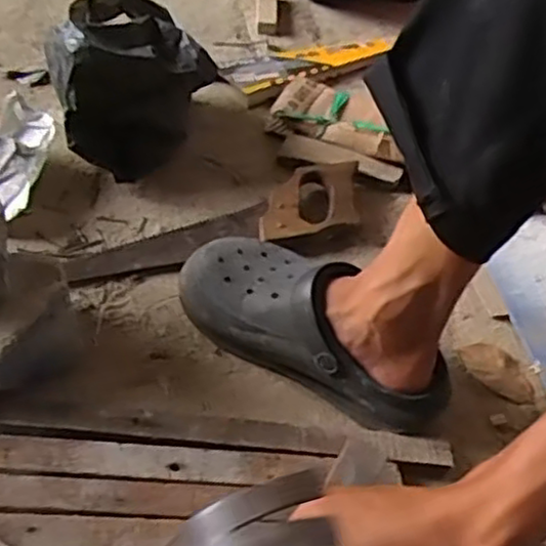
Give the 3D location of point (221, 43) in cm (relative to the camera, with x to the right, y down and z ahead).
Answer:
(-7.2, -31.5, 102.2)

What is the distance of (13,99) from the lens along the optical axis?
801 millimetres

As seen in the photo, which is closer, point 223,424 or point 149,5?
point 223,424

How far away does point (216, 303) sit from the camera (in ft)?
2.137

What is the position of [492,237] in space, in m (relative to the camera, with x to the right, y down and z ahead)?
(0.158, -0.025, 0.527)

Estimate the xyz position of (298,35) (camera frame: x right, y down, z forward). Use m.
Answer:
(0.035, -0.335, 1.055)

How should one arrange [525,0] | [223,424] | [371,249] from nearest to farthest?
1. [525,0]
2. [223,424]
3. [371,249]

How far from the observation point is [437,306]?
1.890ft

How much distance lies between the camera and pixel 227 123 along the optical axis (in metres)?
0.897

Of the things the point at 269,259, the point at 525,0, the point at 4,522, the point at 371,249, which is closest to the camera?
the point at 525,0

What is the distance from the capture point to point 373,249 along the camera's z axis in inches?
31.00

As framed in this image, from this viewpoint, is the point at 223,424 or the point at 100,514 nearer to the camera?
the point at 100,514

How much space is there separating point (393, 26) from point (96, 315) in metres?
0.651

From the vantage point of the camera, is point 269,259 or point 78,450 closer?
point 78,450

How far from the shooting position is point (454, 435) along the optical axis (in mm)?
650

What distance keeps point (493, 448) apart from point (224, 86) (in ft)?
1.823

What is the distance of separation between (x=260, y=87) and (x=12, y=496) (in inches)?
23.61

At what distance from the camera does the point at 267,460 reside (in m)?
0.594

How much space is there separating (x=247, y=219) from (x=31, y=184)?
0.758 ft

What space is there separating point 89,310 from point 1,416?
0.149 metres

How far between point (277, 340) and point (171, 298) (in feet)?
0.459

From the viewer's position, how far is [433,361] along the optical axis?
2.004 feet

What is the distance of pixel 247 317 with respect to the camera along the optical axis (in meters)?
0.641
